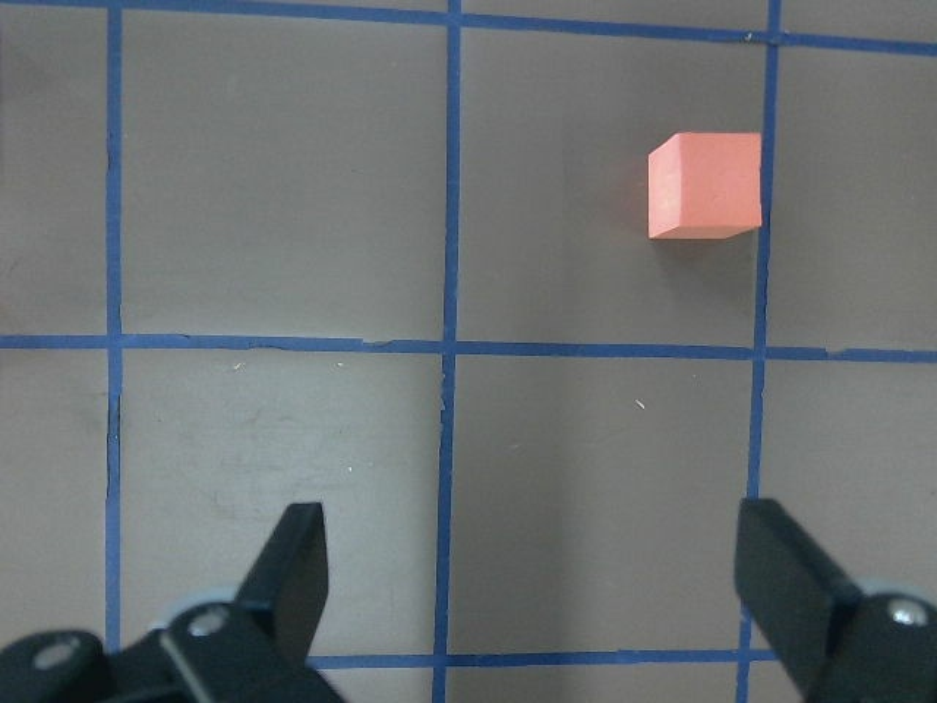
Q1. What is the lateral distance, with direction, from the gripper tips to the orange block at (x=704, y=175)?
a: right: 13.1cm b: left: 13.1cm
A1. a: right: 13.1cm

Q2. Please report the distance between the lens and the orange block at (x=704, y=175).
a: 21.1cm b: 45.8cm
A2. b: 45.8cm

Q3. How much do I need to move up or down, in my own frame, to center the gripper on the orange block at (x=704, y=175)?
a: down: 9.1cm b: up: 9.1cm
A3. b: up: 9.1cm

